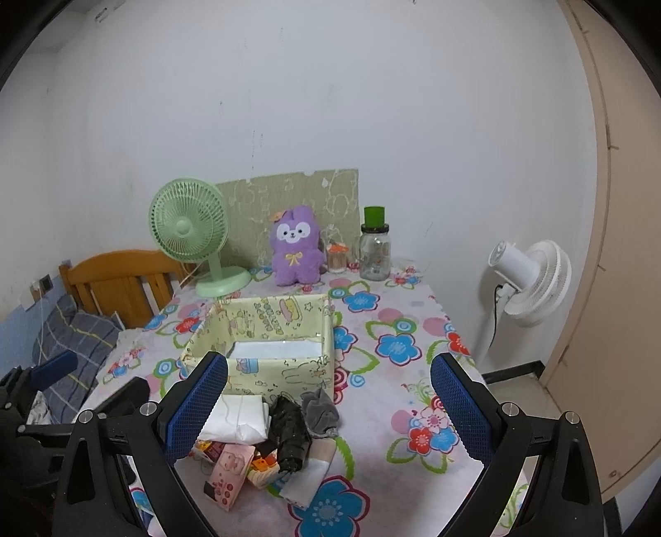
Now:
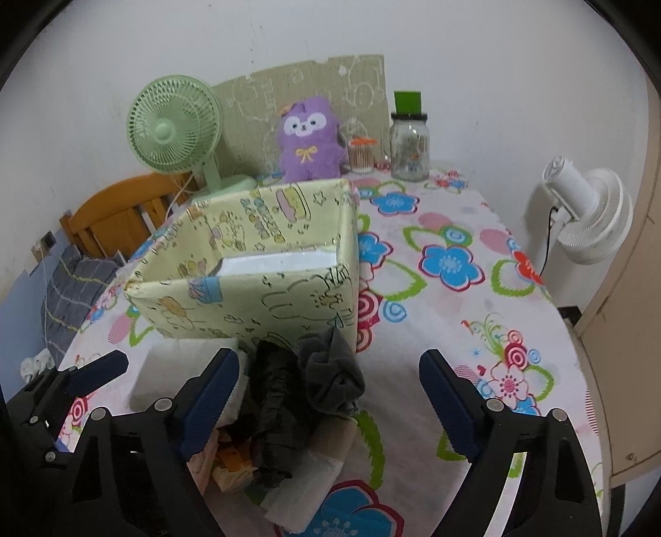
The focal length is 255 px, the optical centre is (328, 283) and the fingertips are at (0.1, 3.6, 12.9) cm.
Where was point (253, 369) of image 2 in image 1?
[273, 412]
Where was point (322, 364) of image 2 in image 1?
[316, 405]
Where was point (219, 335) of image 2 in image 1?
[248, 393]
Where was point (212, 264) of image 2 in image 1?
[230, 346]
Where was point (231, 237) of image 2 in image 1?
[244, 328]
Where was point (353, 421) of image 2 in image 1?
[333, 441]
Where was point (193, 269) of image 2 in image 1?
[218, 349]
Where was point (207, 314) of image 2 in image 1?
[244, 380]
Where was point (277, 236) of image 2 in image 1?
[278, 329]
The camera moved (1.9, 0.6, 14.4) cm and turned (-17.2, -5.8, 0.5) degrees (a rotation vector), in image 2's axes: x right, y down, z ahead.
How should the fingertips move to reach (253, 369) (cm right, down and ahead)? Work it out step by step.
In image 1: (273, 412)
Lens distortion: large, but it mostly cancels out here
Without the rotation = (273, 412) rotated by (17.2, 5.8, -0.5) degrees = (304, 325)
Disparity in x = 304 - 253 = 51 px
Pixels from centre = 304 - 328 = -24 px
Depth = (focal length · move right - pixels from centre · move ahead) / disparity = (255 · 1.9 - (-24) · 14.4) / 51 = (484.5 - (-345.6)) / 51 = 830.1 / 51 = 16.3 cm
Right of the camera ≈ -5.1 cm
Down from the camera ≈ 5.9 cm
Offset = (right, down, depth) - fingertips = (-5.1, 5.9, 16.3) - (0.1, 3.6, 12.9) = (-5.2, 2.3, 3.4) cm
Between the fingers? no
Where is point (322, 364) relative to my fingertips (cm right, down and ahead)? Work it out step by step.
In image 1: (316, 405)
Lens distortion: too large to triangulate
Estimated depth ≈ 14.2 cm
Right of the camera ≈ -0.3 cm
Down from the camera ≈ 4.7 cm
Offset = (right, down, depth) - fingertips = (-0.3, 4.7, 14.2) - (0.1, 3.6, 12.9) = (-0.4, 1.1, 1.3) cm
Between the fingers? maybe
